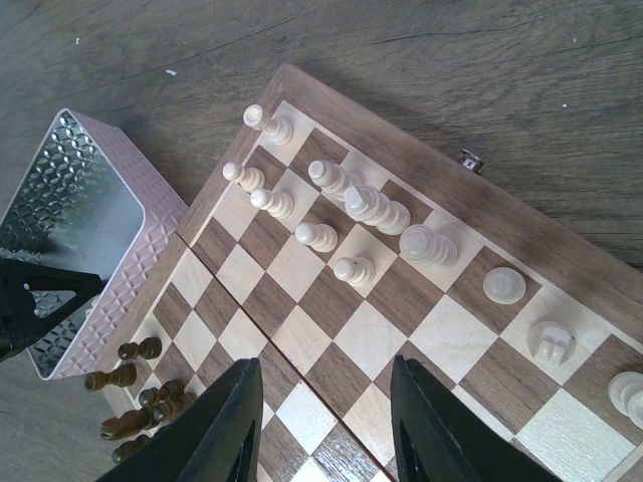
The 3D distance between pixel <612, 250> and pixel <129, 31> comes to 0.455m.
The estimated depth of pixel <177, 206> from the camera is 0.308m.
By my estimate, pixel <304, 149> is 0.244m from the camera.
In camera coordinates, pixel <191, 130> has a depth of 0.334m.
